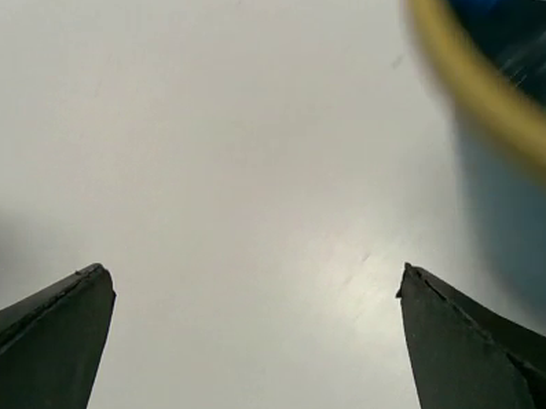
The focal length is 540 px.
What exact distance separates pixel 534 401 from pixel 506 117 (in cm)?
13.2

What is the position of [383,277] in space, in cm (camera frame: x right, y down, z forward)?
(9.2, 6.1, 44.8)

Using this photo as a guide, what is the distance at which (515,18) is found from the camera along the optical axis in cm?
33.7

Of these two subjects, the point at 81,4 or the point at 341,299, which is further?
the point at 81,4

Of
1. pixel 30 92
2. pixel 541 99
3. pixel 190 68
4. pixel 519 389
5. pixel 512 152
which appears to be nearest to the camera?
pixel 519 389

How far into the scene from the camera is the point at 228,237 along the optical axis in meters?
0.51

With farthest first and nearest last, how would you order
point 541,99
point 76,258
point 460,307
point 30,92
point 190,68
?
point 30,92 → point 190,68 → point 76,258 → point 541,99 → point 460,307

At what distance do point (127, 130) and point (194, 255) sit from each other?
0.599ft

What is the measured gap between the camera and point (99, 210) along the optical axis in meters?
0.57

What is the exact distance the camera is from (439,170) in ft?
1.54

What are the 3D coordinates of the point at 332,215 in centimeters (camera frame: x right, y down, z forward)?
(5.3, 1.0, 48.6)

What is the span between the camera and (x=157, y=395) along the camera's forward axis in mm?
468

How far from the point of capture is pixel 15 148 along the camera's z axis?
0.65 metres

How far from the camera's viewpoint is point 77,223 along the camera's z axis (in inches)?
22.63

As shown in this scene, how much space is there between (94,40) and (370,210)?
1.410 ft

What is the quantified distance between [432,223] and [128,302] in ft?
0.95

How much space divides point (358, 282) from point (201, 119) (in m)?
0.25

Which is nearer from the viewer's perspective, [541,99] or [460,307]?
[460,307]

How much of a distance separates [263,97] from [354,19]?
0.411 ft

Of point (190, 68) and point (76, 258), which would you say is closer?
point (76, 258)

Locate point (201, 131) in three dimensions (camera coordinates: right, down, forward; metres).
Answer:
(-0.075, -0.077, 0.572)

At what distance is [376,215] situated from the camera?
18.60 inches

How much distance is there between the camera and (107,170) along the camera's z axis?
0.59 m
